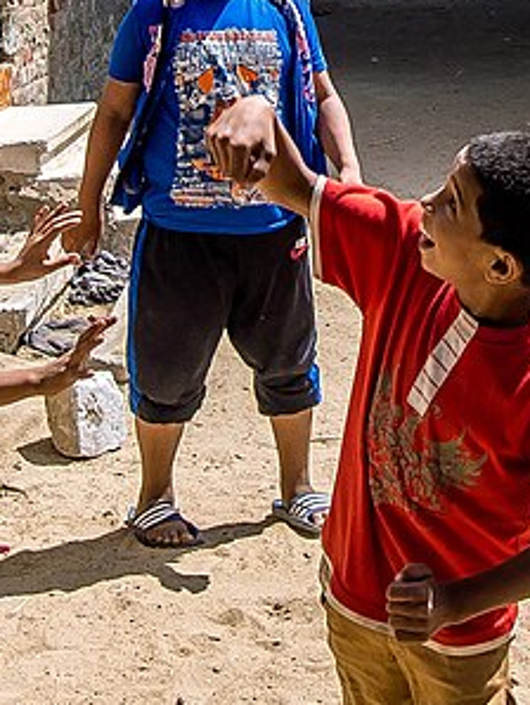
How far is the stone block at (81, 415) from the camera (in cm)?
638.7
